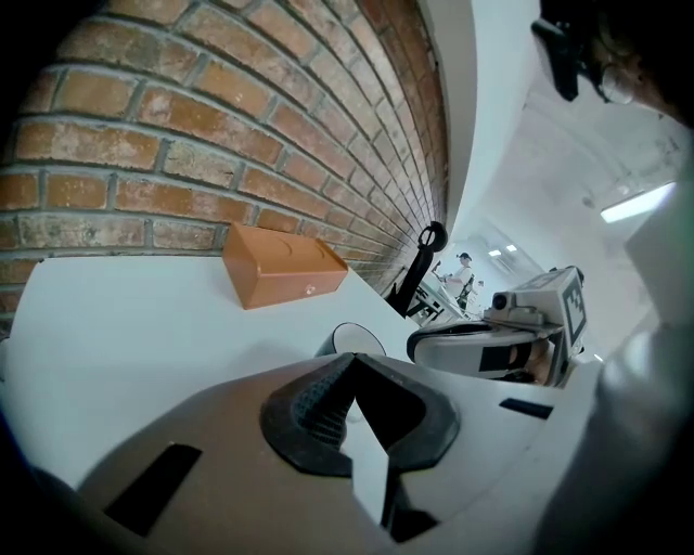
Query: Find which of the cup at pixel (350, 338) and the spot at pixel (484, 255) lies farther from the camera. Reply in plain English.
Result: The more distant is the spot at pixel (484, 255).
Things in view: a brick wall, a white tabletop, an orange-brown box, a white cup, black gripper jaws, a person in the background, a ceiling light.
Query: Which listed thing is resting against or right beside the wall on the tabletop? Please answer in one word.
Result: Box
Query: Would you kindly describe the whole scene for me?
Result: A wide-angle view looks past a gripper with black jaws toward a white tabletop beside a brick wall. An orange-brown box and a whitish cup are on the table. Farther back there is a bright room with white equipment, a person and lights on the ceiling.
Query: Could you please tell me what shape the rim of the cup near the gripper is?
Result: Round, like a circle
